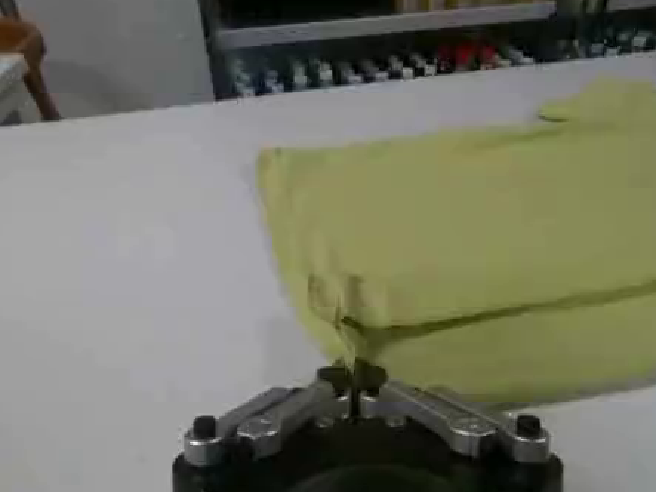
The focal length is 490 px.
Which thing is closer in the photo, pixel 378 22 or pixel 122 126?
pixel 122 126

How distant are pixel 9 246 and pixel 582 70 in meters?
0.638

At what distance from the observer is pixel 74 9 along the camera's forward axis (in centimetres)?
159.2

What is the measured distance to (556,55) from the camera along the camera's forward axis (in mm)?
1367

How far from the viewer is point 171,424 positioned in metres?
0.215

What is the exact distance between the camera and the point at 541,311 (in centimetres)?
26.1

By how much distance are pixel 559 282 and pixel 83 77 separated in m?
1.852

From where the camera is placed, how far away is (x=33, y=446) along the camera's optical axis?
208 millimetres

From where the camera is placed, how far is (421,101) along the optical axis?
21.25 inches

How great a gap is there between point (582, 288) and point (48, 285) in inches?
12.57

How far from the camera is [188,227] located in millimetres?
351

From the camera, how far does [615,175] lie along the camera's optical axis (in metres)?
0.381

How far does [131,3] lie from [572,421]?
1.815 meters

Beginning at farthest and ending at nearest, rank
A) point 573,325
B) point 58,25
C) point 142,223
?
point 58,25
point 142,223
point 573,325

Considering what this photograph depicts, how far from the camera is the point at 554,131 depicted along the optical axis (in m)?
0.441

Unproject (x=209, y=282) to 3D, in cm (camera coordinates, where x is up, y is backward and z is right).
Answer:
(-2.2, -29.8, -7.3)

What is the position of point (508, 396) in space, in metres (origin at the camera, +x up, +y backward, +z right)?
(-0.067, -0.218, 0.081)

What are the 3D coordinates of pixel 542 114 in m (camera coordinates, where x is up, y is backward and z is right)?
(0.129, -0.486, 0.212)

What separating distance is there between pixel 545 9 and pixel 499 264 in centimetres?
128.8

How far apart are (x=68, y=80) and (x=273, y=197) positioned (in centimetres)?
168.8

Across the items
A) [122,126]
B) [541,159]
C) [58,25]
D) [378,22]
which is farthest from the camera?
[58,25]

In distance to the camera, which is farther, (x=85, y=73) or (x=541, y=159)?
(x=85, y=73)
